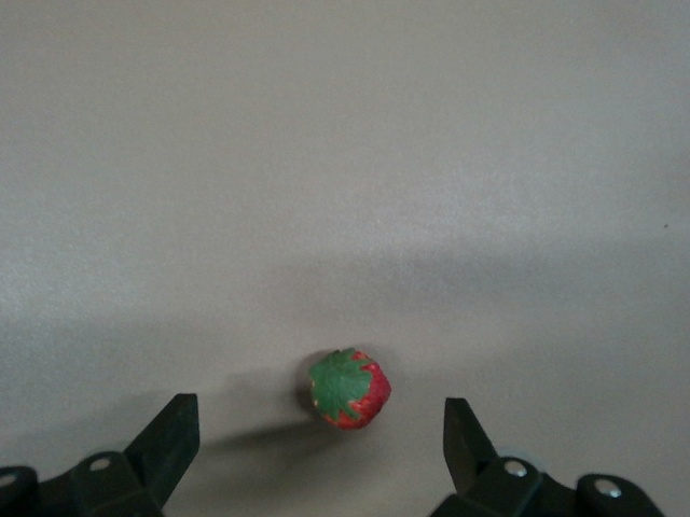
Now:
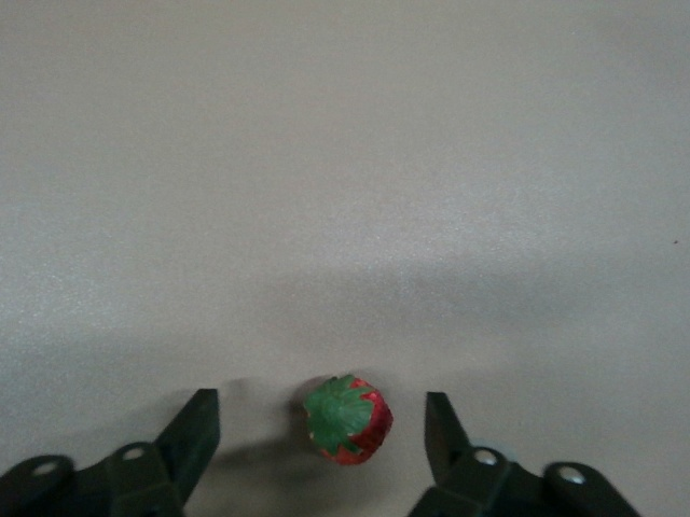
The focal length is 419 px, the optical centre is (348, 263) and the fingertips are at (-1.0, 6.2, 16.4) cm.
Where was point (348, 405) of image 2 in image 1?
[349, 375]
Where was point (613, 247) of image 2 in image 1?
[605, 230]
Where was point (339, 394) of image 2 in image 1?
[340, 365]
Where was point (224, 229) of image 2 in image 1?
[234, 213]
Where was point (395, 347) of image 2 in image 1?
[394, 323]
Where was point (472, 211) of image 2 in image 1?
[469, 196]
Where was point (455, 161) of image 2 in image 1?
[453, 147]
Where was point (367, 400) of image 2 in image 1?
[366, 370]
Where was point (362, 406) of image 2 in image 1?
[362, 376]
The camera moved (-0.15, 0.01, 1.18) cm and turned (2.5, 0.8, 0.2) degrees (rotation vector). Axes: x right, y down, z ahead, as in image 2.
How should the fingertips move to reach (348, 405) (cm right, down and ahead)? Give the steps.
Match in image 1: (349, 375)
Lens distortion: small
Corrected for the turn = (349, 375) rotated by (-2.5, -0.8, -0.2) degrees = (344, 395)
Disparity in y = 395 − 405 = -10 px
Pixels from centre = 395 − 263 = 132 px
Depth = (focal length × move down − pixels from centre × move ahead) / disparity = (419 × 0.01 − 132 × 1.18) / (-10) = (4.19 − 155.76) / (-10) = -151.57 / (-10) = 15.2 cm
Right of the camera = (x − centre x) × depth / focal length = (348 − 348) × 15.2 / 419 = 0.0 cm
Down from the camera = (y − centre y) × depth / focal length = (405 − 263) × 15.2 / 419 = 5.2 cm
From the fingertips = (right, down, depth) − fingertips = (0.0, 5.2, 15.2) − (-1.0, 6.2, 16.4) = (1.0, -1.0, -1.2) cm
Between the fingers? maybe
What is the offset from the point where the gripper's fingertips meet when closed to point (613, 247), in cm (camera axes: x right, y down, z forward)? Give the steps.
Match in image 1: (605, 230)
Lens distortion: small
Corrected for the turn = (605, 230) rotated by (-2.5, -0.8, -0.2) degrees = (596, 248)
Disparity in x = 596 − 613 = -17 px
Pixels from centre = 596 − 348 = 248 px
Depth = (focal length × move right − pixels from centre × move ahead) / disparity = (419 × (-0.15) − 248 × 1.18) / (-17) = (-62.85 − 292.64) / (-17) = -355.49 / (-17) = 20.9 cm
Right of the camera ≈ 13.4 cm
Down from the camera ≈ -0.8 cm
From the fingertips = (right, down, depth) − fingertips = (13.4, -0.8, 20.9) − (-1.0, 6.2, 16.4) = (14.4, -7.0, 4.5) cm
Between the fingers? no
